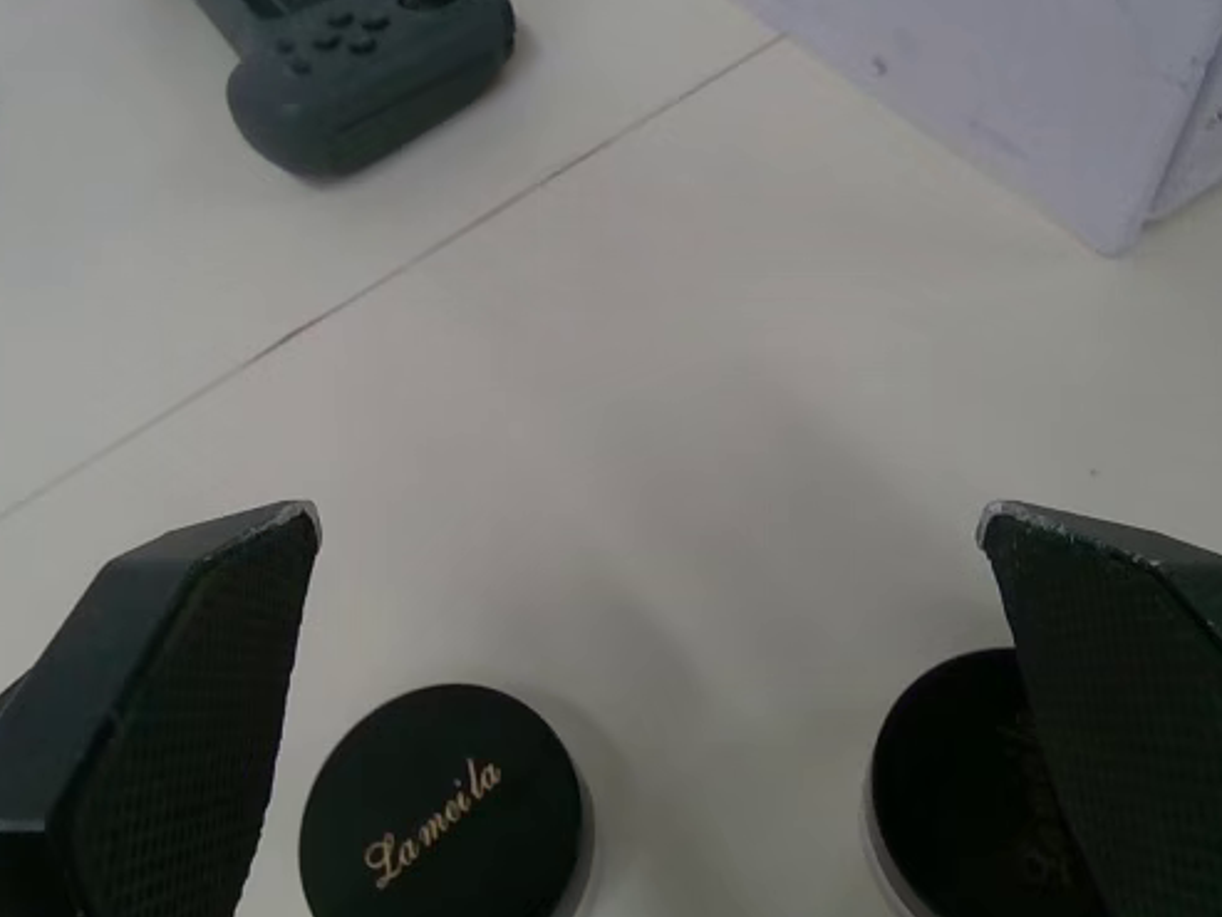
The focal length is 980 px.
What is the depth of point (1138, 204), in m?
0.231
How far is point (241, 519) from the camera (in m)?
0.090
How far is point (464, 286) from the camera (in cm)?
28.7
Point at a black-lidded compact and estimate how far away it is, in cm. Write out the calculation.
Pixel: (447, 826)
Edges: (301, 838), (591, 838)
Span in pixels = 591 - 301 = 290 px
Real span ~ 5.1 cm
Distance from the camera = focal length * real span / span in pixels = 980 * 5.1 / 290 = 17.2 cm
